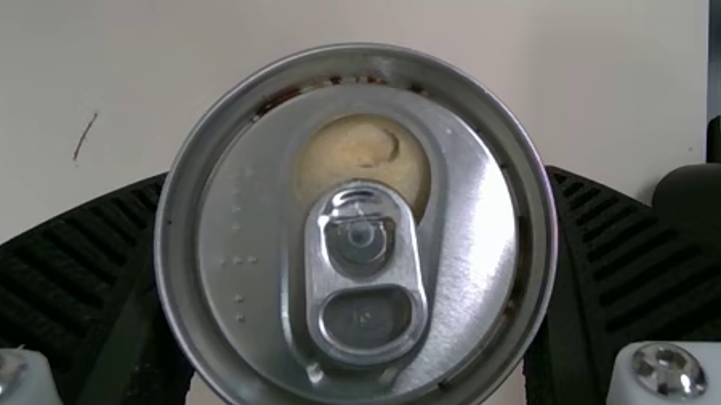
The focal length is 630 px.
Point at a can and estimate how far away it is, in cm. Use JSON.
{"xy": [356, 226], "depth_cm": 9.4}
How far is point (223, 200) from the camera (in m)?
0.10
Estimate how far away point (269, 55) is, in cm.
29.0
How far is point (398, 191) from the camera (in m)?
0.10
